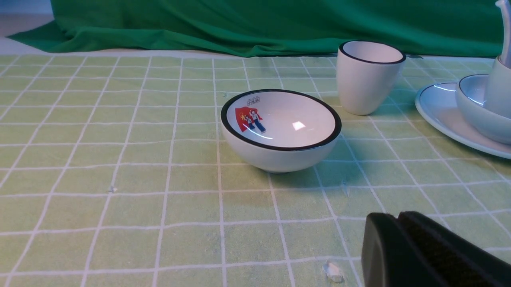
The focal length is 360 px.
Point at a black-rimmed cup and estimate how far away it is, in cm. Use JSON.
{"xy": [369, 78], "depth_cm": 41.8}
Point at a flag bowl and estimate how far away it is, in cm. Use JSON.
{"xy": [280, 130], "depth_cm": 39.3}
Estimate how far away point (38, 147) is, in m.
0.380
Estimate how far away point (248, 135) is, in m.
0.386
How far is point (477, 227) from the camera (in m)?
0.314
